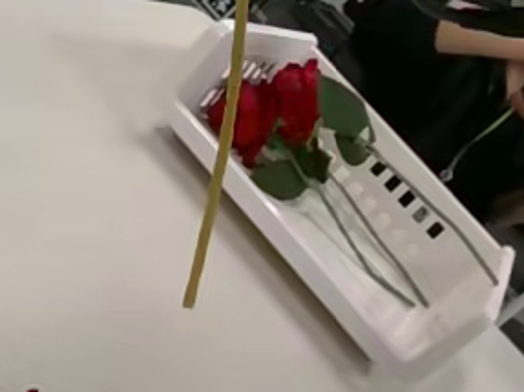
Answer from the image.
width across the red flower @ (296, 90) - 4 centimetres
